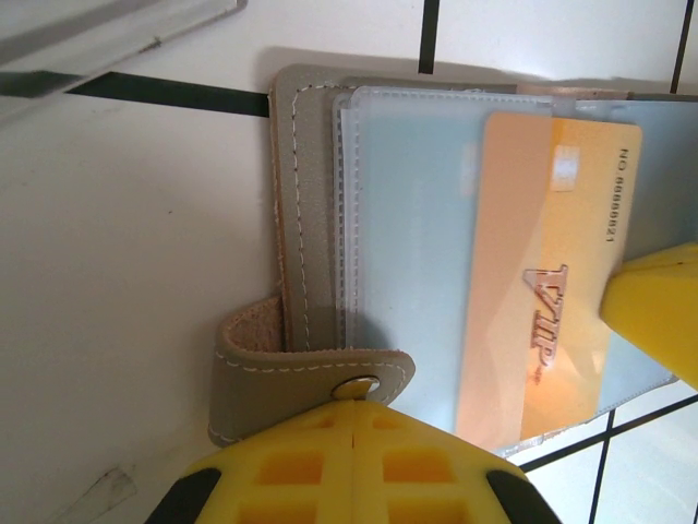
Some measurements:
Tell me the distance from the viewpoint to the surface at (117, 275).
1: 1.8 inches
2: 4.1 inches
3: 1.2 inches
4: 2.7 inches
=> 4: 2.7 inches
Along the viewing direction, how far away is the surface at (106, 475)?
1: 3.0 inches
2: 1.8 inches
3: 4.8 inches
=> 1: 3.0 inches
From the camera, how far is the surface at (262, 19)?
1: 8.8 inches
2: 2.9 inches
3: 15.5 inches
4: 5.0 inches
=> 2: 2.9 inches
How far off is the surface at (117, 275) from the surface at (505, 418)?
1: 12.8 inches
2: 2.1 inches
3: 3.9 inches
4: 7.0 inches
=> 3: 3.9 inches
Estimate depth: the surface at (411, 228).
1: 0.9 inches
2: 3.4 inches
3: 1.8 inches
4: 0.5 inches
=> 2: 3.4 inches
